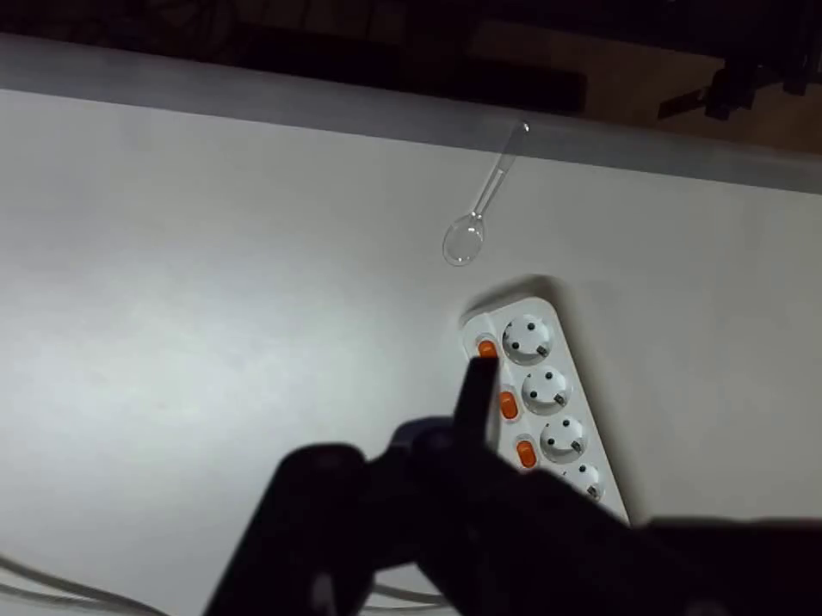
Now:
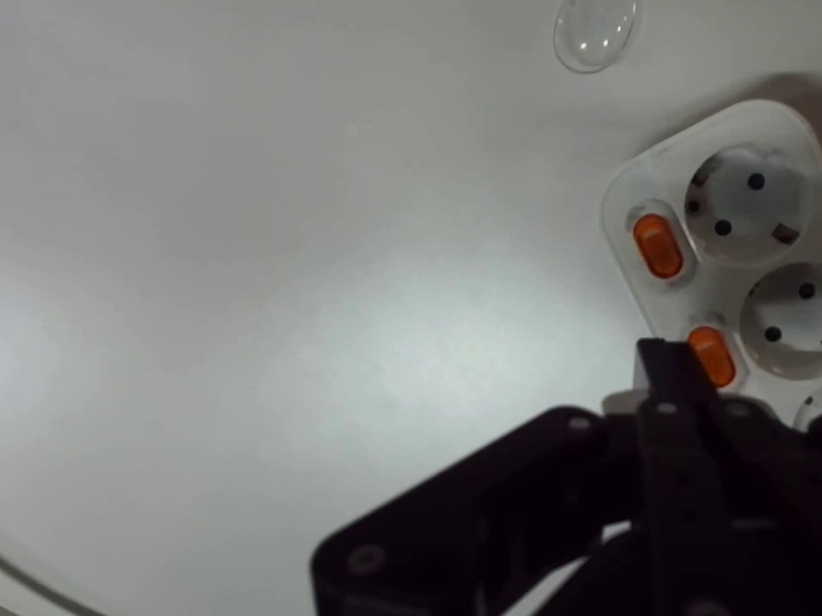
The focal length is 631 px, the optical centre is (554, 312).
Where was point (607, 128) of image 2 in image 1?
[462, 290]
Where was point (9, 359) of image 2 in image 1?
[30, 399]
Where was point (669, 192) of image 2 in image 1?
[496, 331]
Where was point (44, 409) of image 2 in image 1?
[53, 434]
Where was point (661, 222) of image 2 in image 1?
[491, 344]
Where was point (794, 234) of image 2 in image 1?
[545, 351]
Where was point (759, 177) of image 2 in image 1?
[532, 324]
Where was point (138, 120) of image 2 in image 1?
[178, 254]
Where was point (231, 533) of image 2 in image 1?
[193, 514]
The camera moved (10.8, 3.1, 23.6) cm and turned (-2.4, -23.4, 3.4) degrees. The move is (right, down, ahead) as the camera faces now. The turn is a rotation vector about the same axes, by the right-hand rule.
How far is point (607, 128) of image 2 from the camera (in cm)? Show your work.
In image 1: (462, 290)
Lens distortion: small
Without the rotation = (462, 290) rotated by (2.4, 23.4, -3.4) degrees = (722, 260)
Shift in y = 260 - 128 = 132 px
Pixels from centre = 260 - 312 = -52 px
Depth = (focal length * move down - pixels from centre * move ahead) / shift = (631 * 3.1 - (-52) * 23.6) / 132 = (1956.1 - (-1227.2)) / 132 = 3183.3 / 132 = 24.1 cm
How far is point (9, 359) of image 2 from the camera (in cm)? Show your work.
In image 1: (30, 399)
Lens distortion: small
Without the rotation = (30, 399) rotated by (2.4, 23.4, -3.4) degrees = (374, 375)
Shift in x = 374 - 9 = 365 px
Pixels from centre = 374 - 554 = -180 px
Depth = (focal length * move right - pixels from centre * move ahead) / shift = (631 * 10.8 - (-180) * 23.6) / 365 = (6814.8 - (-4248)) / 365 = 11062.8 / 365 = 30.3 cm
